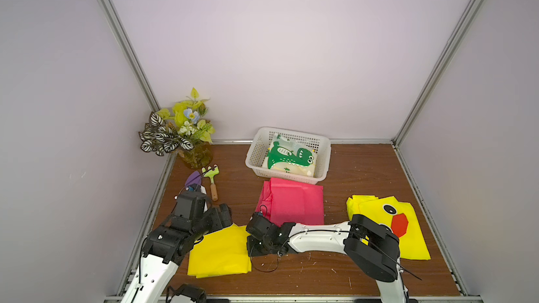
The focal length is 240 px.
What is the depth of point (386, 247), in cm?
50.6
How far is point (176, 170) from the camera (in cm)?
113.6
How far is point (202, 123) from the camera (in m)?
0.983
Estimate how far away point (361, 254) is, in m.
0.474
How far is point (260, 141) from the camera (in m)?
1.137
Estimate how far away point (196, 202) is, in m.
0.558
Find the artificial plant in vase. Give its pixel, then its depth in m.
(185, 128), 0.967 m
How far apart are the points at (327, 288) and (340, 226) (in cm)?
38.0
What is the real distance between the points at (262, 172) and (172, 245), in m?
0.604
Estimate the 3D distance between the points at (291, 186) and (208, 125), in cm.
43.3
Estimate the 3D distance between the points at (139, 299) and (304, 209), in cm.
63.2
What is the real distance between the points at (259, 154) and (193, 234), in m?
0.640
